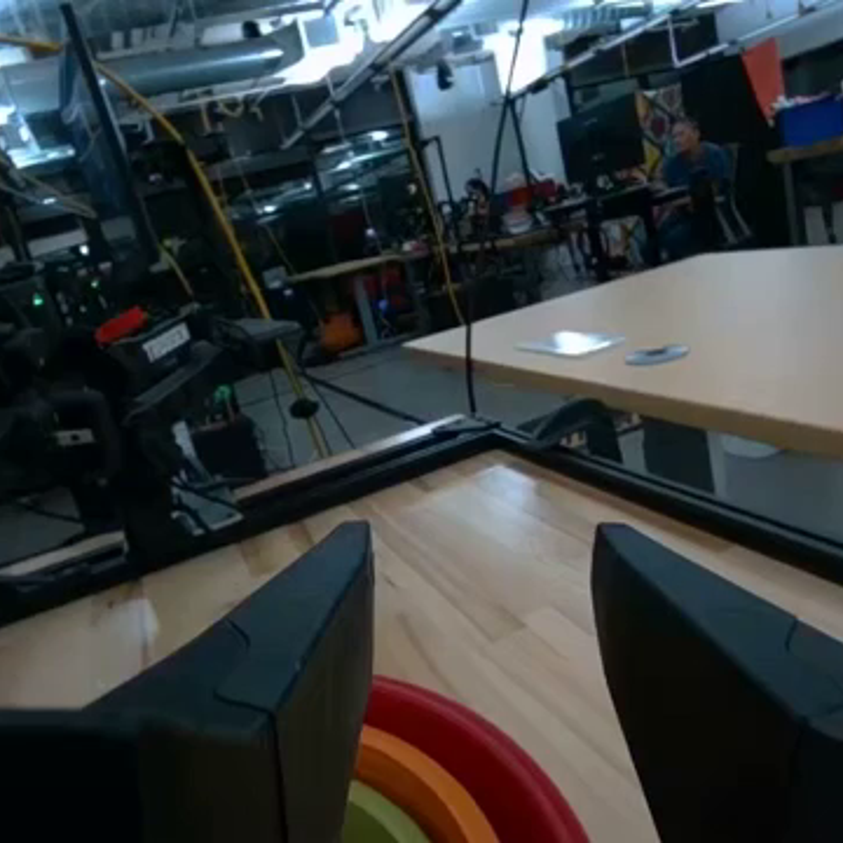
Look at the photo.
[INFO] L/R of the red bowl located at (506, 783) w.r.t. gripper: right
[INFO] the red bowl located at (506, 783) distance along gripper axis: 2.7 inches
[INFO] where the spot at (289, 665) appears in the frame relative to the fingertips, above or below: below
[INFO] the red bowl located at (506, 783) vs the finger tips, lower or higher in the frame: lower
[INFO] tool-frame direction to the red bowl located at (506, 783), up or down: down
